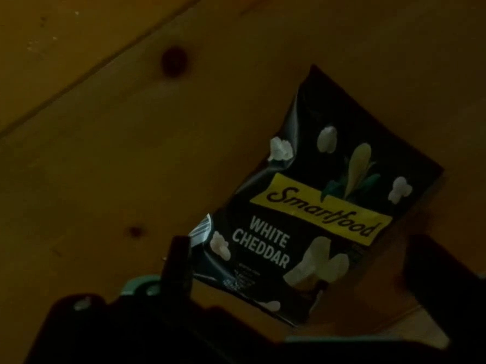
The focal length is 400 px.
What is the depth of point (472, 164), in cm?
29.6
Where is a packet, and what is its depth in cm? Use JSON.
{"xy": [343, 177], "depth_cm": 25.3}
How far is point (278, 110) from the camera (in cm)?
26.4
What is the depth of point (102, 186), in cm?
27.2
